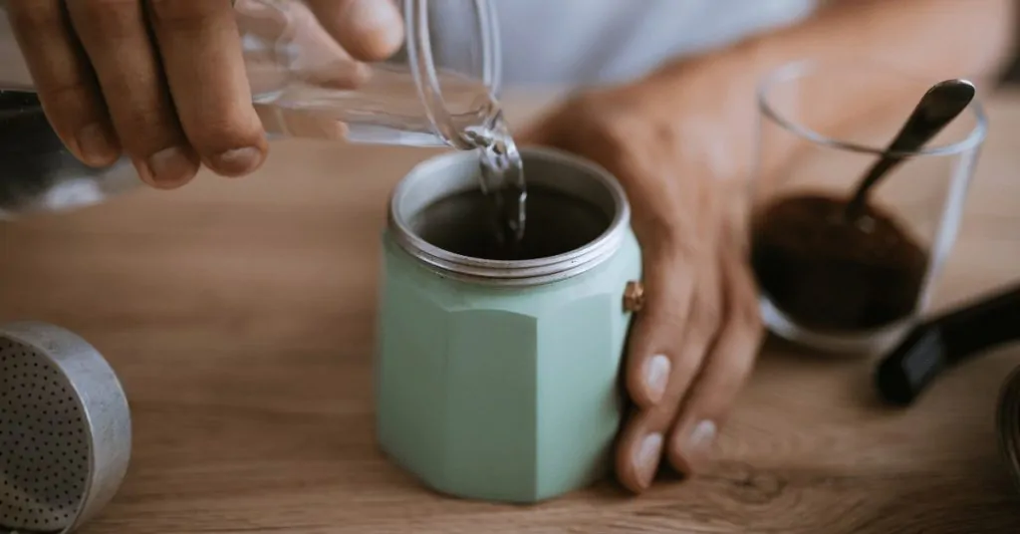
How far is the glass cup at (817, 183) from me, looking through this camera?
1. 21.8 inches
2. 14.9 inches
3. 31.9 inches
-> 1
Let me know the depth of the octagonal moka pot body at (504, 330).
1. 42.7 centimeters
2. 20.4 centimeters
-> 1
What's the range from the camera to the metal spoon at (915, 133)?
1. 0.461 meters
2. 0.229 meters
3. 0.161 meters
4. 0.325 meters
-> 1
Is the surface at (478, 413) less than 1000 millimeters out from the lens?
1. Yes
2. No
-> 1
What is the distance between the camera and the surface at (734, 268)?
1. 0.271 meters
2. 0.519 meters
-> 2
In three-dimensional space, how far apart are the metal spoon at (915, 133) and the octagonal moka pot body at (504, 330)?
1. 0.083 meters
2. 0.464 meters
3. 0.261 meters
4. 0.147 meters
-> 4
